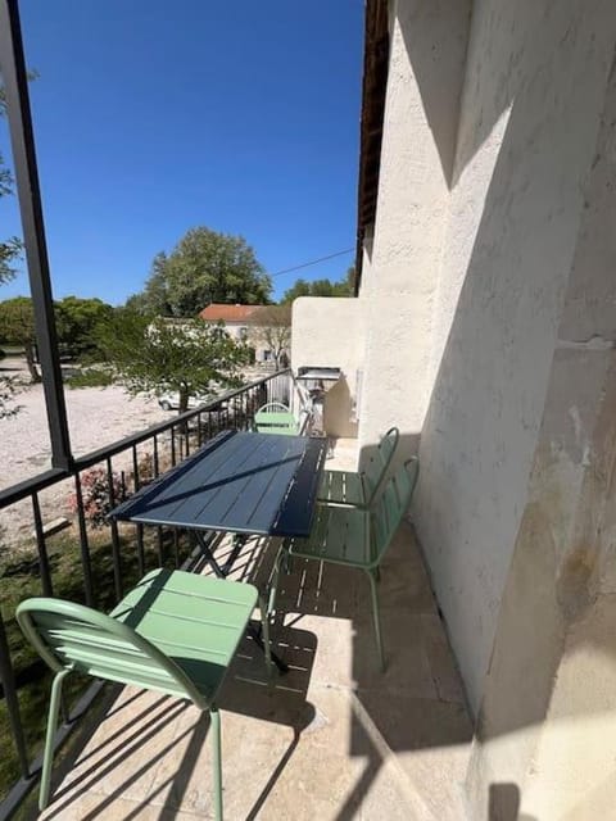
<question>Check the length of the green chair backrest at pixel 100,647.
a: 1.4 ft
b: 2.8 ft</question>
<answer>a: 1.4 ft</answer>
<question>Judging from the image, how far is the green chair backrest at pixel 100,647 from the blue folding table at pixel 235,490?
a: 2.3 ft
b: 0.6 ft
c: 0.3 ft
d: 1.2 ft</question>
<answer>a: 2.3 ft</answer>
